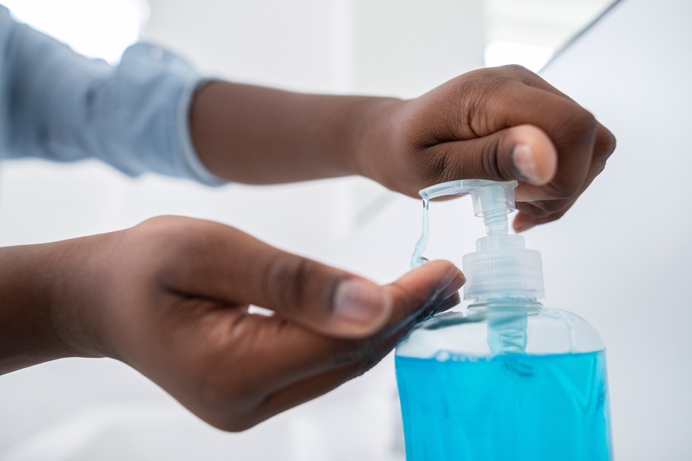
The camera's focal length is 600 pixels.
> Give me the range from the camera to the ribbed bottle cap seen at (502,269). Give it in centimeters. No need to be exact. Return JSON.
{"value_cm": 24}
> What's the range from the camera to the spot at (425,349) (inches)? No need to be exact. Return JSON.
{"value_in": 9}
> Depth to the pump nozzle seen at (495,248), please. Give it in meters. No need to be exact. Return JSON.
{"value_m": 0.24}
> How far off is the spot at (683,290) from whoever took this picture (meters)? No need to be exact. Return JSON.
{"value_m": 0.24}
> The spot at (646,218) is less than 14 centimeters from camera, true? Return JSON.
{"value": false}
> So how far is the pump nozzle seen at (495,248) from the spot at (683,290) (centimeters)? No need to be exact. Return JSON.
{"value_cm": 7}
